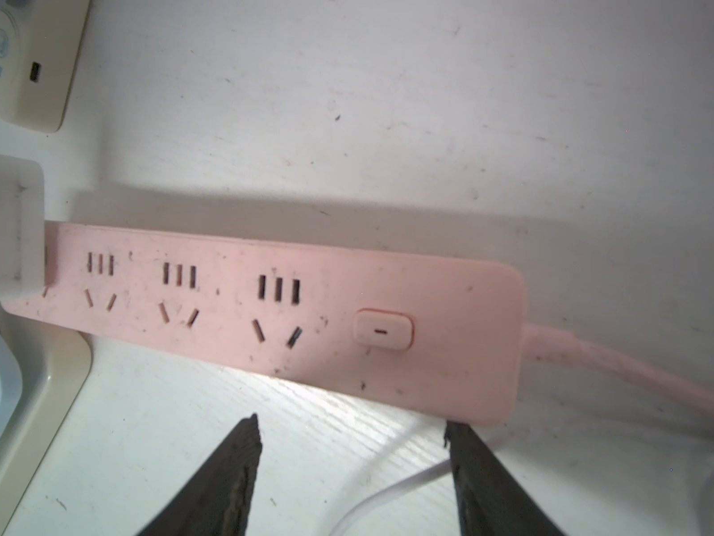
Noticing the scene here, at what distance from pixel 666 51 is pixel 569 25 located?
0.092 feet

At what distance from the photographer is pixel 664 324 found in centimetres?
9.7

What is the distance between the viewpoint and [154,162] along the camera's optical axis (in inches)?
5.61

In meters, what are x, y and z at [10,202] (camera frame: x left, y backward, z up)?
(0.135, -0.112, 0.024)

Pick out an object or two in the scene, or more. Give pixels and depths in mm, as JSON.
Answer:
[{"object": "pink power strip", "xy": [450, 302], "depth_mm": 86}]

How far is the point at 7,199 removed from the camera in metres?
0.111

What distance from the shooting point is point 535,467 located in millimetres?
108

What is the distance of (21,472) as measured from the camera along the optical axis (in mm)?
163

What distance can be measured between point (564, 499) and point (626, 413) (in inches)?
1.38

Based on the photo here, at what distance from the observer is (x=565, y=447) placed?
10.6 centimetres

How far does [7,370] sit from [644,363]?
254mm

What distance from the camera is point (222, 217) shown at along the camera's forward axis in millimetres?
134

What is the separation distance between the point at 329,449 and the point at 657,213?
142 mm

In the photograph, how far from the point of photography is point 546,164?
0.333ft

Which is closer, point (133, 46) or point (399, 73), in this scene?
point (399, 73)

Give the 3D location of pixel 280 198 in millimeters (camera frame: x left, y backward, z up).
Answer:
(32, -125, 27)

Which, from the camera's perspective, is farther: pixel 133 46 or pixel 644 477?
pixel 133 46
